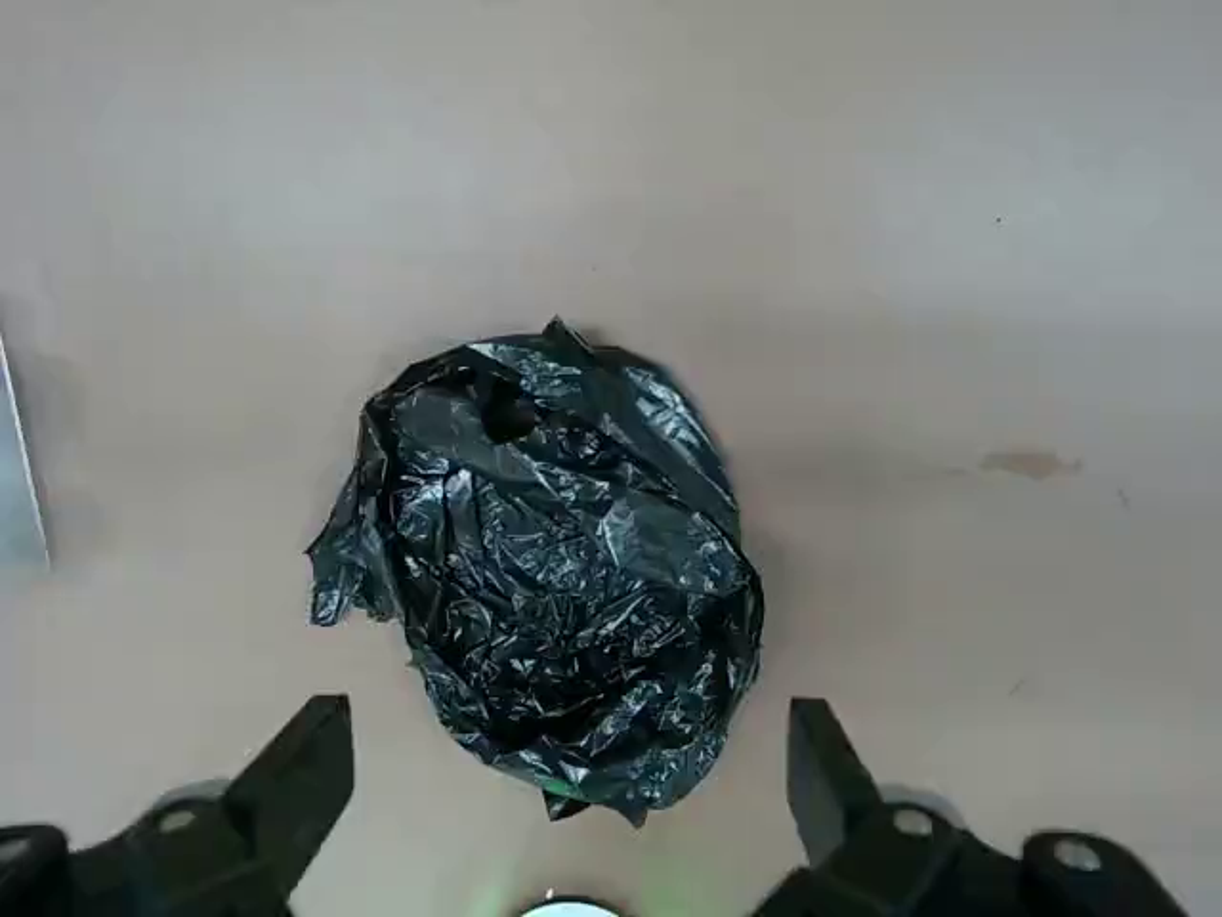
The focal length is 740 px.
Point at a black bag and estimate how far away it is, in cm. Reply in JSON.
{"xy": [558, 593], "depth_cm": 61.2}
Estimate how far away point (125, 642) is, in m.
0.64
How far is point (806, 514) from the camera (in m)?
0.61
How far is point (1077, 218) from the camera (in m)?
0.54
